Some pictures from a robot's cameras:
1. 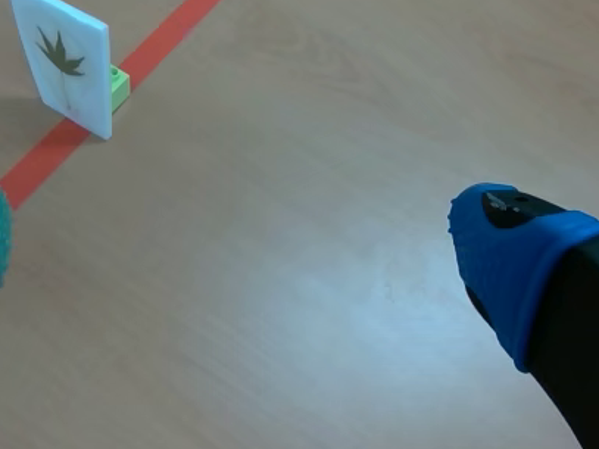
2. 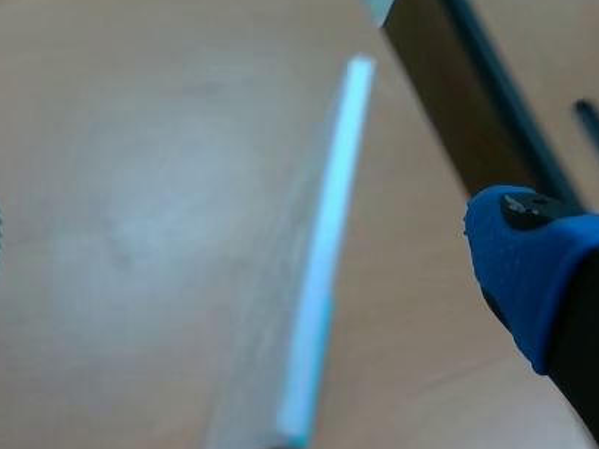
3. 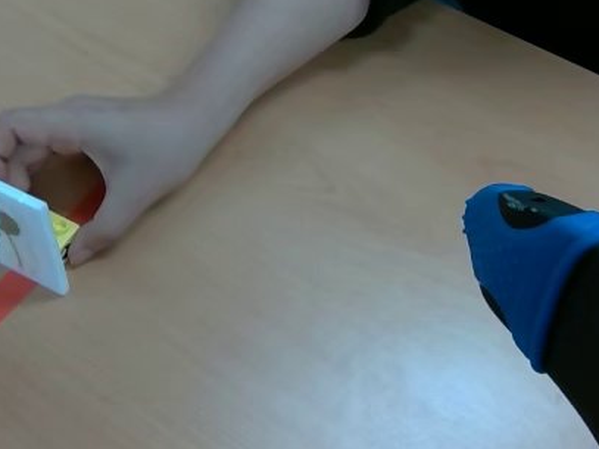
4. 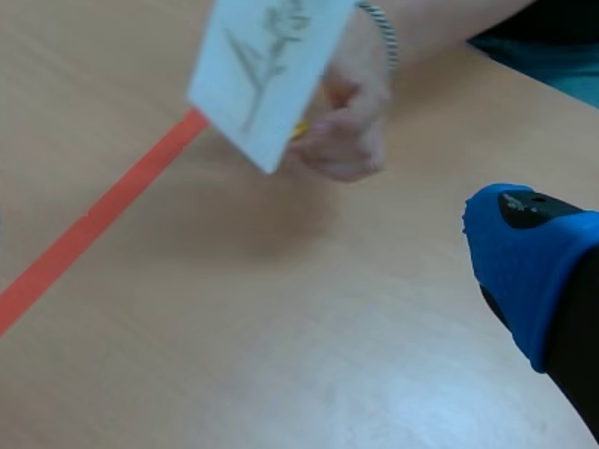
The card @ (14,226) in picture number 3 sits 30.2 cm from the camera.
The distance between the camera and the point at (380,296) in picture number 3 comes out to 38.6 cm.
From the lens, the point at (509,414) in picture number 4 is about 37.1 cm away.
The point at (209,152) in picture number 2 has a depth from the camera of 32.3 cm.
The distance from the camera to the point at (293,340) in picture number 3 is 35.9 cm.
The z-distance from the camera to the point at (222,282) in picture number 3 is 37.2 cm.
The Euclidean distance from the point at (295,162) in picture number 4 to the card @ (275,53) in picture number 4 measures 16.4 cm.
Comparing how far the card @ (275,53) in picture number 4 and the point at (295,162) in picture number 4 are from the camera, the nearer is the card @ (275,53) in picture number 4.
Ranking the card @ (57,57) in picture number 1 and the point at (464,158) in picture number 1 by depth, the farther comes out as the point at (464,158) in picture number 1.
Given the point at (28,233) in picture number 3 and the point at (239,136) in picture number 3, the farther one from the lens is the point at (239,136) in picture number 3.
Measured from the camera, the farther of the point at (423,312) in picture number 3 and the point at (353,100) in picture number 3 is the point at (353,100) in picture number 3.
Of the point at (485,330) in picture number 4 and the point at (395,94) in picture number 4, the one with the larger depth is the point at (395,94) in picture number 4.
